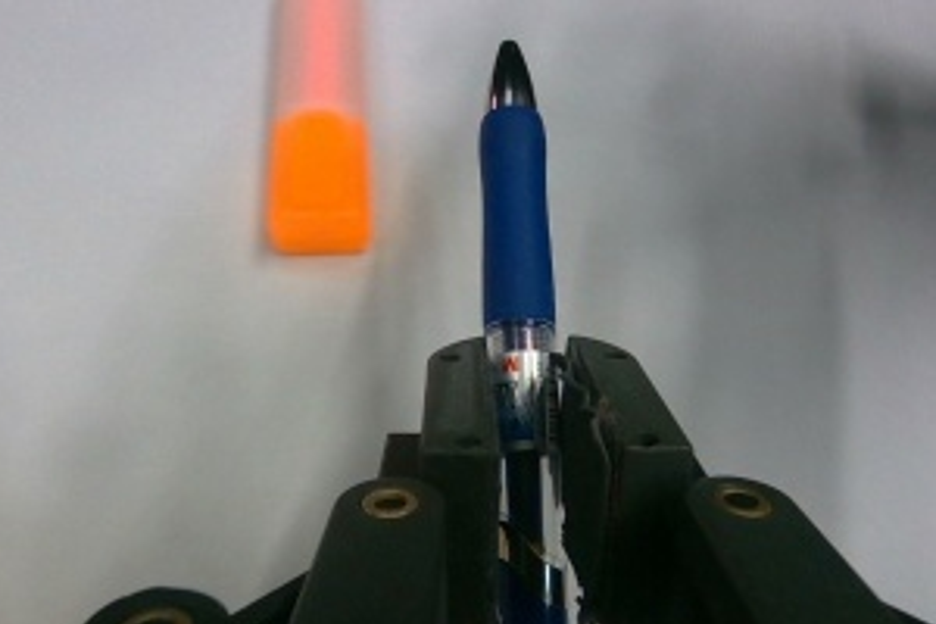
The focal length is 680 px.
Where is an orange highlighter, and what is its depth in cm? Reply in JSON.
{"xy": [322, 219], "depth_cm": 17.2}
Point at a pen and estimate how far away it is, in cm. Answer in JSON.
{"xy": [519, 263], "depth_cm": 9.2}
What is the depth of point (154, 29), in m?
0.22
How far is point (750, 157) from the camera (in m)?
0.21
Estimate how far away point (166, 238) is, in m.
0.18
